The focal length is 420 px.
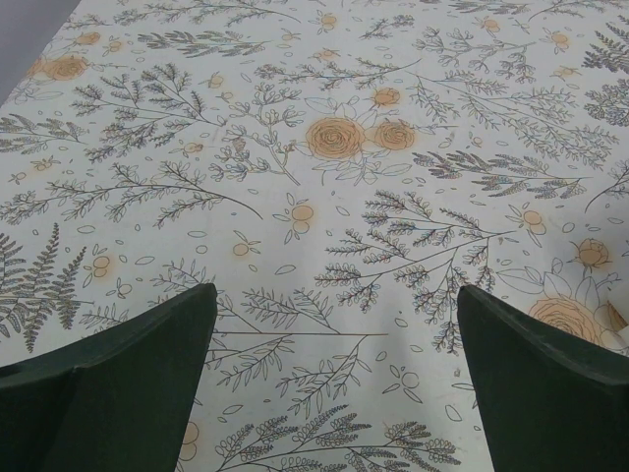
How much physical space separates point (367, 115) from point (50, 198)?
0.211 meters

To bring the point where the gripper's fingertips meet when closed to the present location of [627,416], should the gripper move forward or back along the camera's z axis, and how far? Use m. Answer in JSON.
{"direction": "back", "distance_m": 0.090}

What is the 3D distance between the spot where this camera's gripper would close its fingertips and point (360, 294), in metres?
0.078

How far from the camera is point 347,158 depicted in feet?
0.905

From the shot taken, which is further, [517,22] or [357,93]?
[517,22]

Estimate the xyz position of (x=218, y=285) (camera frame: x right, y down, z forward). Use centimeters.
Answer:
(-5.1, 2.7, 23.2)

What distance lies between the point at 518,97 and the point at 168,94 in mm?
257

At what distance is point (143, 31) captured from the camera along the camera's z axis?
1.190 feet

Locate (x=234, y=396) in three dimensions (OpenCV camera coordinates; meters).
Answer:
(-0.037, 0.076, 0.201)

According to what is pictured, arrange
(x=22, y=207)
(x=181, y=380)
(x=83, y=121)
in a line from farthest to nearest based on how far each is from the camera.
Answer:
(x=83, y=121) > (x=22, y=207) > (x=181, y=380)

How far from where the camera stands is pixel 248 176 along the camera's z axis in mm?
272

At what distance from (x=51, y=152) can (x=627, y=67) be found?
42.8 cm

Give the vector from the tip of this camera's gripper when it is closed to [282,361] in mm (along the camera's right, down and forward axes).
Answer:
(-24, 41, 59)

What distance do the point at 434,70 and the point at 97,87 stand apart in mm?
255

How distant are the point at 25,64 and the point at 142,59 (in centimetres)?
9.1

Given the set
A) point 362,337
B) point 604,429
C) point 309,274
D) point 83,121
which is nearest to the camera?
point 604,429

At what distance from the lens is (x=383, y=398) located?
0.640 ft

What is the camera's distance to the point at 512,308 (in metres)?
0.115

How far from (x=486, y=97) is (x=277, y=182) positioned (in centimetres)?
16.6

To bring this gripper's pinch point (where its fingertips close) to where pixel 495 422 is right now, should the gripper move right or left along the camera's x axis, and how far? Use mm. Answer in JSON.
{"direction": "right", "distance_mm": 41}

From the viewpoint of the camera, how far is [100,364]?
8.3cm

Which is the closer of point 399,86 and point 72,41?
point 399,86

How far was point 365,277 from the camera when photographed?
0.230 m

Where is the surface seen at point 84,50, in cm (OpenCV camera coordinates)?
(-18.4, -14.9, 35.2)

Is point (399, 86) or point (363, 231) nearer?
point (363, 231)

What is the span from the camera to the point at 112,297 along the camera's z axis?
0.232m

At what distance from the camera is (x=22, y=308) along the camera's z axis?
9.13 inches
